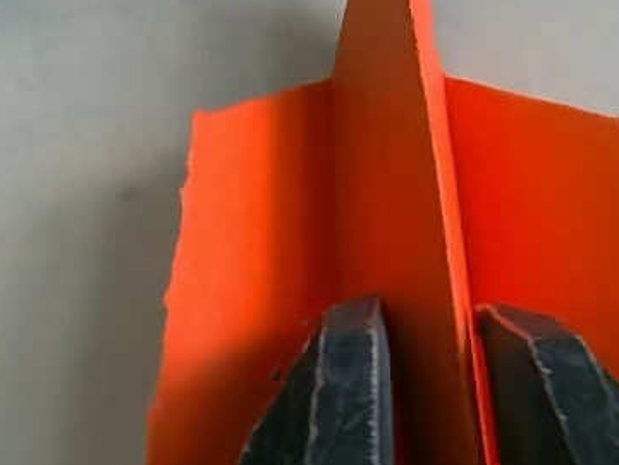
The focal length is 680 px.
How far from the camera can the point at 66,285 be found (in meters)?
0.130

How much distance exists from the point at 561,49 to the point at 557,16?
0.012m

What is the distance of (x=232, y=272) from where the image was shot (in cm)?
11.8

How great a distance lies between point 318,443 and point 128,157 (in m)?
0.096

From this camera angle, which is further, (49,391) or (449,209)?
(49,391)

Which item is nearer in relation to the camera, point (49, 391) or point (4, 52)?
point (49, 391)

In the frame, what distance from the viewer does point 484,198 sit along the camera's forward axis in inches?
4.91

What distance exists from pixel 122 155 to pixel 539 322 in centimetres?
9.6

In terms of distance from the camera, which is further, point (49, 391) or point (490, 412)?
point (49, 391)

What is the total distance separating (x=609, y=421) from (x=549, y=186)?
6.7cm

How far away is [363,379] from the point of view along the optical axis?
7.4cm

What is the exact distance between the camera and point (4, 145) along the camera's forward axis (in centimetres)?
14.8

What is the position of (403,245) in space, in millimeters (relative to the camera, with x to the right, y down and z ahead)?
(15, 2, 102)

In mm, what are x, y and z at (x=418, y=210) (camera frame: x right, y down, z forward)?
(16, -3, 99)

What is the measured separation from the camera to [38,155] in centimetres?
14.6

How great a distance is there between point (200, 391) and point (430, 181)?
0.047m

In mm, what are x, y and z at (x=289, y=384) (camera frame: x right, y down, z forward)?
(-2, 17, 76)

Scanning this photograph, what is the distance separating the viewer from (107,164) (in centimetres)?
14.5

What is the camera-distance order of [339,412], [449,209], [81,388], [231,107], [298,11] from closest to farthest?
1. [339,412]
2. [449,209]
3. [81,388]
4. [231,107]
5. [298,11]

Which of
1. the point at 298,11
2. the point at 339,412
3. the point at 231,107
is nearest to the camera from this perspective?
the point at 339,412

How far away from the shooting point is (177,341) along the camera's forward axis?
0.362 feet

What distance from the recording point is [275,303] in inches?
4.57
